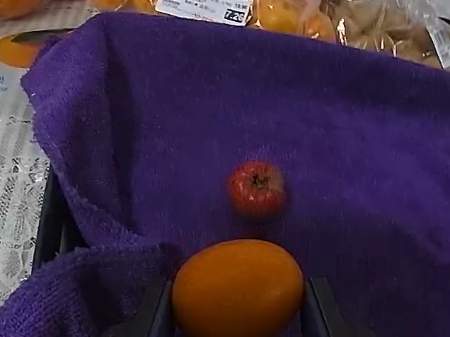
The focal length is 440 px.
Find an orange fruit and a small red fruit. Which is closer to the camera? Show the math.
Orange fruit: at (238, 292), depth ≈ 10.7 cm
Small red fruit: at (257, 190), depth ≈ 16.2 cm
Compare the depths: 10.7 < 16.2
Closer: orange fruit
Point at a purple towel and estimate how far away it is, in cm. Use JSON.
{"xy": [422, 187], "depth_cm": 21.5}
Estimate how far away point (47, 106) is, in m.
0.146
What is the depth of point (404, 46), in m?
0.272
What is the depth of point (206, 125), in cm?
20.3
